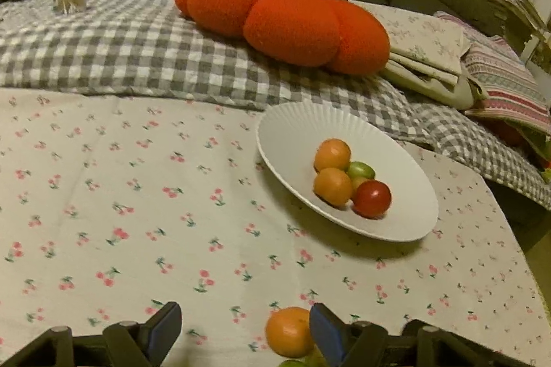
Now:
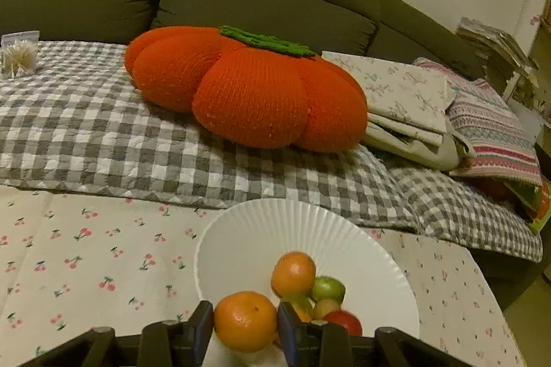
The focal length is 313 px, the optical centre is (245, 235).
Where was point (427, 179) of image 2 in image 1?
[444, 114]
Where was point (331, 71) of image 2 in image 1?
[359, 10]
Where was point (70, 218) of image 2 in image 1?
[137, 115]
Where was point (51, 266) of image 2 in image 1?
[124, 145]
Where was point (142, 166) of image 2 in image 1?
[201, 75]
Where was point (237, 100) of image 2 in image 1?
[283, 24]
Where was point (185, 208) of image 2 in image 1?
[238, 109]
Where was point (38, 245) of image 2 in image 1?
[110, 132]
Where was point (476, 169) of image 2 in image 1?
[489, 110]
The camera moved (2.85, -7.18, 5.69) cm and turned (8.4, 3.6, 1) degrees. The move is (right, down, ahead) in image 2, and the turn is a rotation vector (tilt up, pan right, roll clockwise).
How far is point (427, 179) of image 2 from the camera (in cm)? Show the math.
Same point in image 1: (444, 114)
Lens distortion: too large to triangulate
Estimated depth ≈ 50.8 cm
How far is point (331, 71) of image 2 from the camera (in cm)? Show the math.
Same point in image 1: (359, 10)
Lens distortion: too large to triangulate
Estimated depth ≈ 37.0 cm
